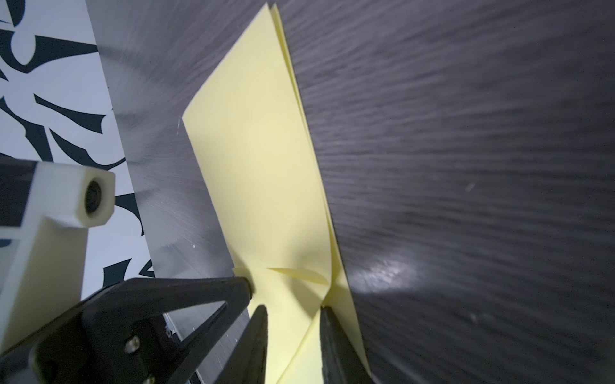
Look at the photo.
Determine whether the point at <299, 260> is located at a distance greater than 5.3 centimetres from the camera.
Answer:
Yep.
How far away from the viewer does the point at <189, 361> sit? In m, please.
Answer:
0.12 metres.
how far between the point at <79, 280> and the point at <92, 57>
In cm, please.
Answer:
61 centimetres.
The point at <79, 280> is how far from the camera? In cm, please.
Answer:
11 centimetres.
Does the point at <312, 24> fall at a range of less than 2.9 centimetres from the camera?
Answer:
Nope.
